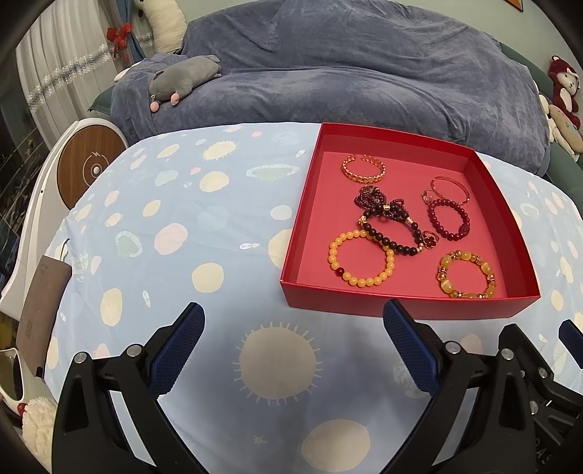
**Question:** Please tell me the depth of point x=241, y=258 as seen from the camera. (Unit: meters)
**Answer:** Roughly 0.218 meters.

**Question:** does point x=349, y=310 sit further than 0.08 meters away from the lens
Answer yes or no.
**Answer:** Yes

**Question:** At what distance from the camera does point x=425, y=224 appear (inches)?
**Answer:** Point x=425, y=224 sits about 8.7 inches away.

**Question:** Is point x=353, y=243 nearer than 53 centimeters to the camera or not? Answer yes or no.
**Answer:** Yes

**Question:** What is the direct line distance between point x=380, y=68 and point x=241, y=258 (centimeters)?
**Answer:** Roughly 112.9 centimeters.

